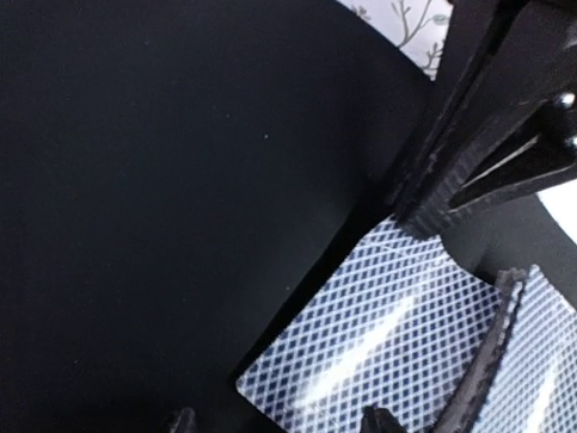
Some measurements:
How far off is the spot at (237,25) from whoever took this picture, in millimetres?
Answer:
143 mm
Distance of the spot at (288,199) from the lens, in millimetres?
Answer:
129 mm
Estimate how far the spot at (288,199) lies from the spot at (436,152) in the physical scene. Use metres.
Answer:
0.048 m
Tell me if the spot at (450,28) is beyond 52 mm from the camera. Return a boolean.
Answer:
true
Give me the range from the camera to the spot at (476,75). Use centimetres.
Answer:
10.3 cm
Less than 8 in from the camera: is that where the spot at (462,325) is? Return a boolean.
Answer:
true
